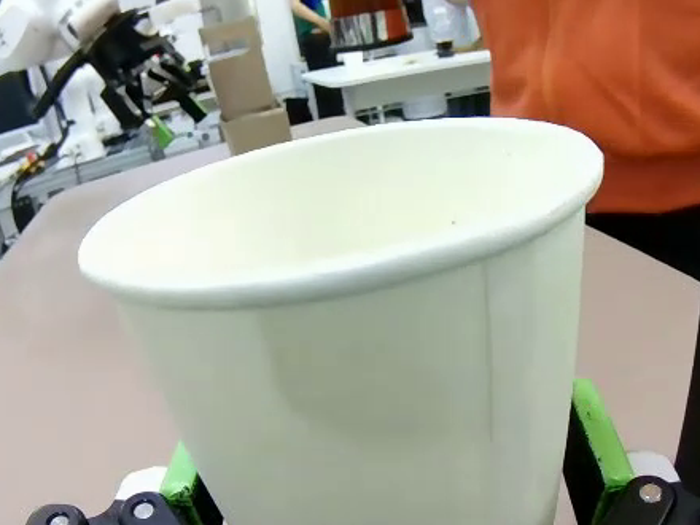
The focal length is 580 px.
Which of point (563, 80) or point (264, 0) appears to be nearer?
point (563, 80)

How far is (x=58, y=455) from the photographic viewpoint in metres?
0.301

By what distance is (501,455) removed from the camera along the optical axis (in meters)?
0.080

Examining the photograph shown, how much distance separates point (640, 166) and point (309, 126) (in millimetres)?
752

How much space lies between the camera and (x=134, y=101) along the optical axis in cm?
65.3

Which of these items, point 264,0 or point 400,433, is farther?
point 264,0

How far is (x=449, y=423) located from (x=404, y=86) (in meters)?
1.896

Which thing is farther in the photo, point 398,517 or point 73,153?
point 73,153

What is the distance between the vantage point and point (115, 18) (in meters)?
0.624

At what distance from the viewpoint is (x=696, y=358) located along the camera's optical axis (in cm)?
16.4

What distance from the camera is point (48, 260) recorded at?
658 mm

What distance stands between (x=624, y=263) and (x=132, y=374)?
1.145 feet

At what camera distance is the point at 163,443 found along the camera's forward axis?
30.0cm

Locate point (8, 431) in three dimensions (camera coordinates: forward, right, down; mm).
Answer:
(331, -228, 114)

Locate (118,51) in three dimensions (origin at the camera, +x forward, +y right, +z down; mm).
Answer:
(634, -282, -254)

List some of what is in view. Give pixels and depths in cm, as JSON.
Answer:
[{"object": "person", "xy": [649, 32], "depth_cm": 40.5}, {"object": "white cup", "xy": [347, 334], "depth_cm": 6.5}]

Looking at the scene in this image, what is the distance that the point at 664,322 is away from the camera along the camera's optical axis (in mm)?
304
